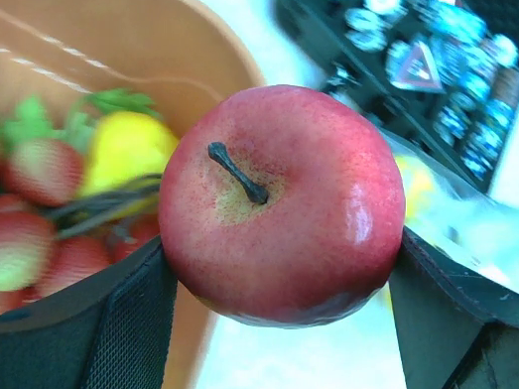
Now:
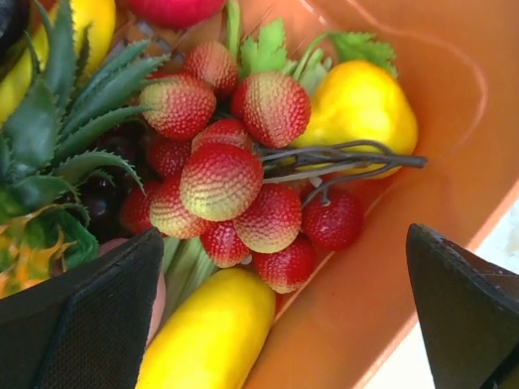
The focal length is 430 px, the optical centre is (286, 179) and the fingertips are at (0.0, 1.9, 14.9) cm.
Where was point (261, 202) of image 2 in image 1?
[61, 258]
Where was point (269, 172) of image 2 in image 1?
[62, 230]
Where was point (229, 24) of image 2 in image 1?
out of view
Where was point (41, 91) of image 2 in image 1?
out of view
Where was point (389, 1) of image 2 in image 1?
[132, 58]
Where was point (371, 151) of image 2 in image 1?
[155, 182]
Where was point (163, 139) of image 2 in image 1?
out of view
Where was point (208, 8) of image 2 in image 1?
out of view
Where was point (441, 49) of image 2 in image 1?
[182, 84]
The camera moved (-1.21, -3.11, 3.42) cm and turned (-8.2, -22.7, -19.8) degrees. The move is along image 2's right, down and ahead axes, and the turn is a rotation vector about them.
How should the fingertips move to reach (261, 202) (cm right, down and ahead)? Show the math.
Match in image 1: (61, 258)
Lens distortion: small
Corrected for the turn = (61, 258) rotated by (8.2, 22.7, 19.8) degrees = (245, 147)
Shift in y = 147 - 202 = -55 px
Pixels from centre = 147 - 179 = -32 px
Depth = (focal length * move down - pixels from centre * move ahead) / shift = (430 * (-3.11) - (-32) * 3.42) / (-55) = (-1337.3 - (-109.44)) / (-55) = -1227.86 / (-55) = 22.3 cm
Right of the camera = (x - centre x) * depth / focal length = (261 - 286) * 22.3 / 430 = -1.3 cm
Down from the camera = (y - centre y) * depth / focal length = (202 - 179) * 22.3 / 430 = 1.2 cm
From the fingertips = (right, down, depth) - fingertips = (-1.3, 1.2, 22.3) - (0.0, 1.9, 14.9) = (-1.3, -0.7, 7.4) cm
Between the fingers? no
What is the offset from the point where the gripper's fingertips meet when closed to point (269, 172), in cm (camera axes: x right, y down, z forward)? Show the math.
Match in image 1: (62, 230)
Lens distortion: small
Corrected for the turn = (62, 230) rotated by (8.2, 22.7, 19.8) degrees = (253, 124)
Shift in y = 124 - 172 = -48 px
Pixels from centre = 124 - 179 = -55 px
Depth = (focal length * move down - pixels from centre * move ahead) / shift = (430 * (-3.11) - (-55) * 3.42) / (-48) = (-1337.3 - (-188.1)) / (-48) = -1149.2 / (-48) = 23.9 cm
Right of the camera = (x - centre x) * depth / focal length = (269 - 286) * 23.9 / 430 = -0.9 cm
Down from the camera = (y - centre y) * depth / focal length = (172 - 179) * 23.9 / 430 = -0.4 cm
From the fingertips = (right, down, depth) - fingertips = (-0.9, -0.4, 23.9) - (0.0, 1.9, 14.9) = (-0.9, -2.3, 9.0) cm
Between the fingers? no
